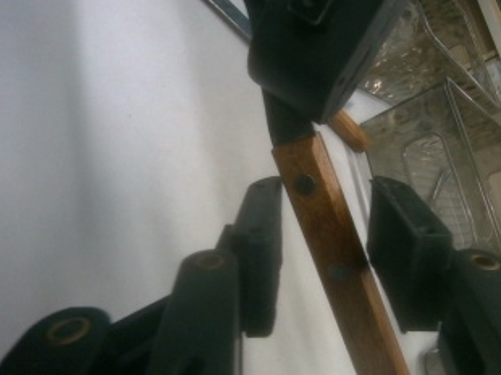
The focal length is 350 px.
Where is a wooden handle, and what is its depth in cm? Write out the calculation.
Location: (301, 157)
Edge pixels: (317, 269), (363, 252)
Span in pixels = sqrt((363 - 317)^2 + (269 - 252)^2) = 49 px
Real span: about 1.2 cm
Depth = focal length * real span / span in pixels = 350 * 1.2 / 49 = 8.6 cm
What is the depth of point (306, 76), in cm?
7.7
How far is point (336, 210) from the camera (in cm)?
8.3
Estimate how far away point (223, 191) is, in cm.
16.4
